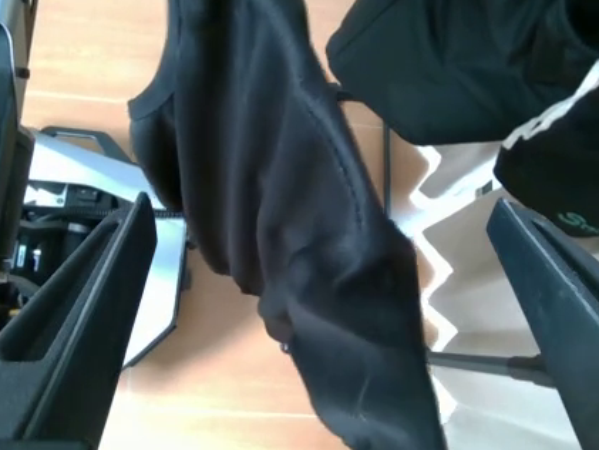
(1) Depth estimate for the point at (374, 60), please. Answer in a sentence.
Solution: It's about 71.1cm away.
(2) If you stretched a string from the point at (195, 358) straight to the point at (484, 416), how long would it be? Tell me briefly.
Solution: Around 73.5cm, point to point.
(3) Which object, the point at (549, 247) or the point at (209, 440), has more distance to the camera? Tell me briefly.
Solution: The point at (209, 440), by depth.
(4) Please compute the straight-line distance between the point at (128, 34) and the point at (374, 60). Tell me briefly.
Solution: About 87.3cm apart.
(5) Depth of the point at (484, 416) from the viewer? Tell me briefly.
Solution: Depth: 112.3cm.
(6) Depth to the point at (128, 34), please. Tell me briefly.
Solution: 128.3cm, roughly.
